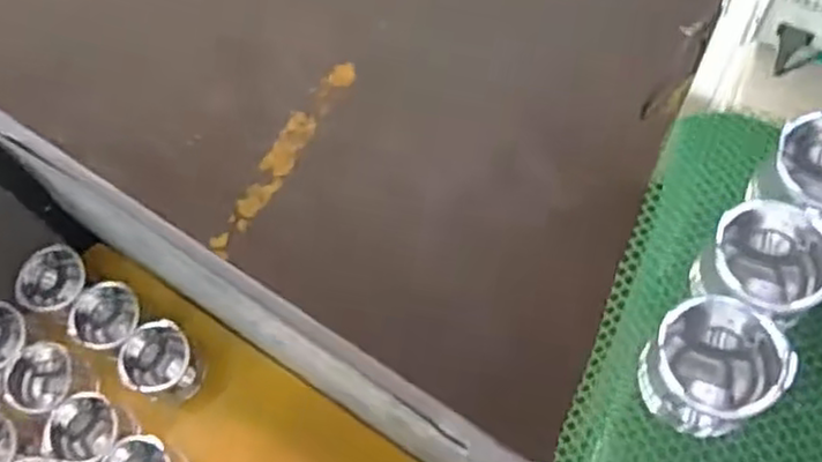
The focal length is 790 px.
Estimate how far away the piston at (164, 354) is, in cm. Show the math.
Opposite edges: (116, 368), (202, 368)
True size ≈ 11.2 cm
Size in pixels = 202 − 116 = 86 px
Depth = focal length × true size / size in pixels = 790 × 11.2 / 86 = 102.9 cm
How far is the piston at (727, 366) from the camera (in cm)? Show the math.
Opposite edges: (757, 312), (676, 431)
True size ≈ 10.9 cm
Size in pixels = √((757 − 676)² + (431 − 312)²) = 144 px
Depth = focal length × true size / size in pixels = 790 × 10.9 / 144 = 59.8 cm
